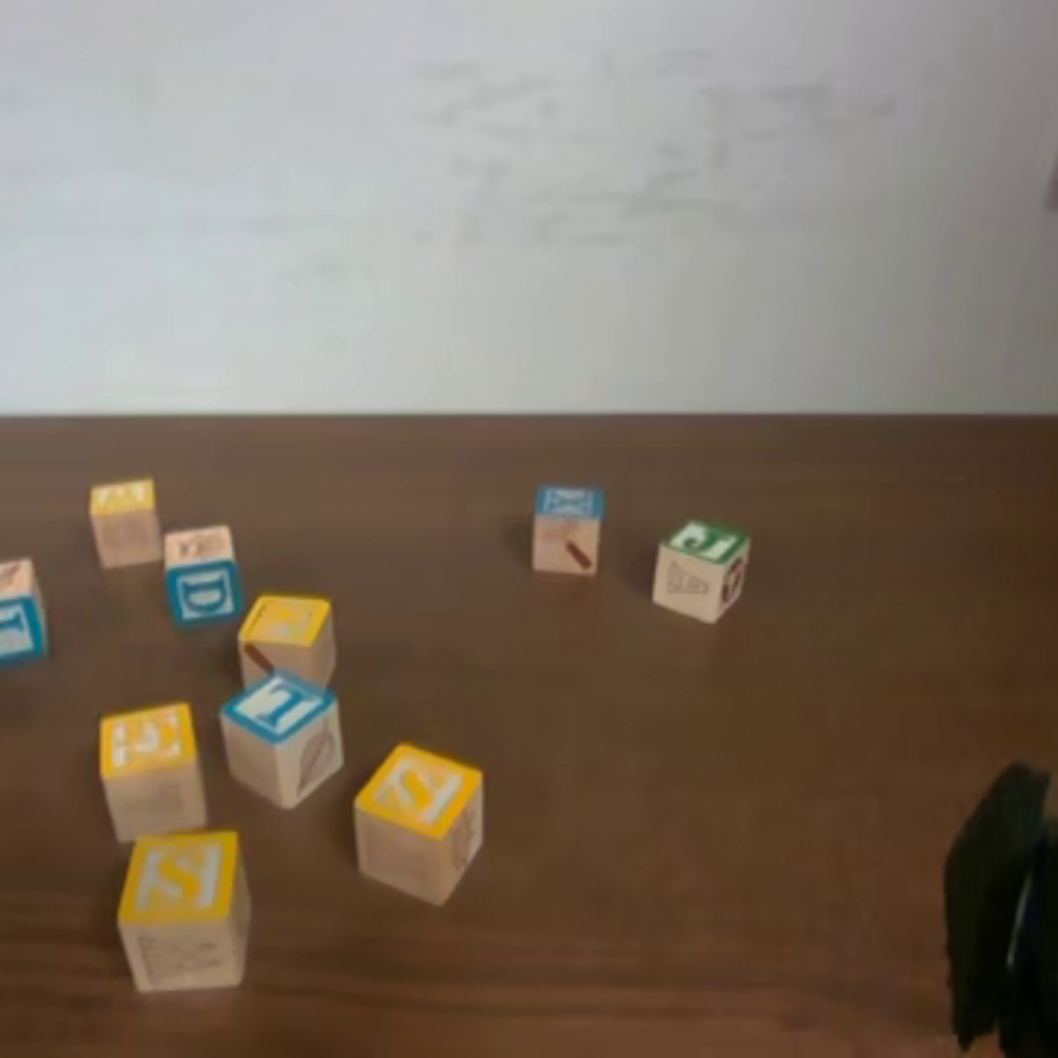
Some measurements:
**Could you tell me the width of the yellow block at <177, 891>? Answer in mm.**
Around 30 millimeters

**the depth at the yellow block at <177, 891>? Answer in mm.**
Around 264 millimeters

